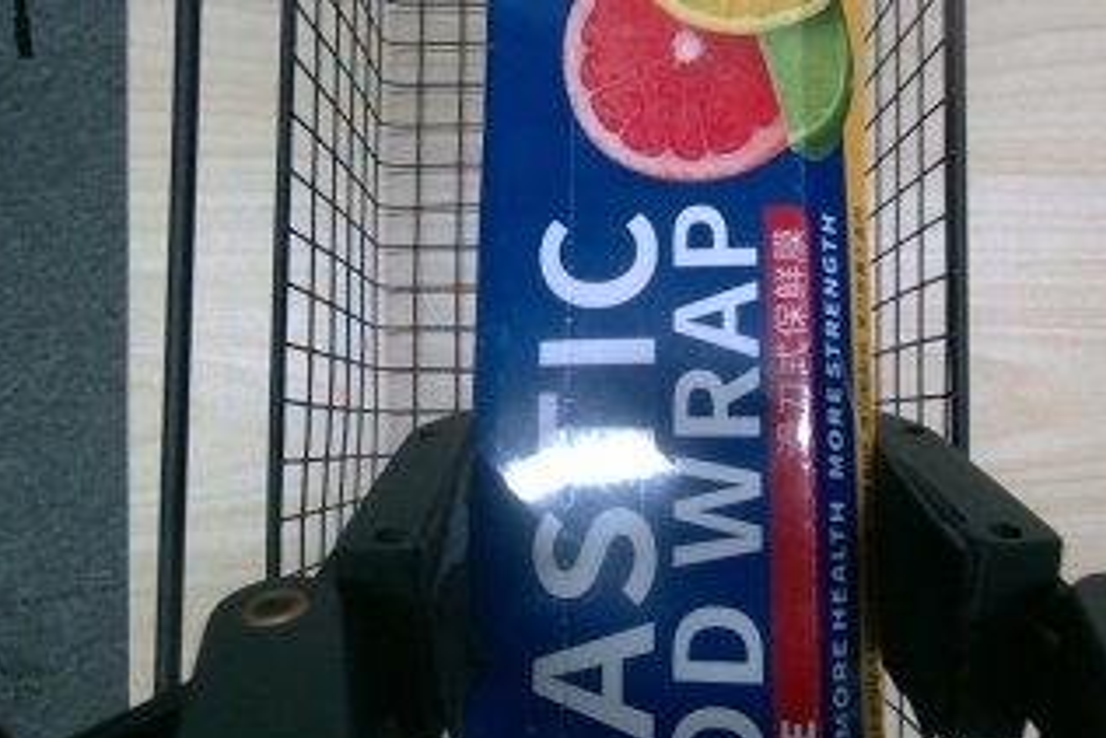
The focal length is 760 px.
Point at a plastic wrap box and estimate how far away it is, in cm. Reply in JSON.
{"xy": [663, 435], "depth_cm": 8.6}
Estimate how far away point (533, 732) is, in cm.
8.4
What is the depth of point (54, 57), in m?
0.868
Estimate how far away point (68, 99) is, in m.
0.868
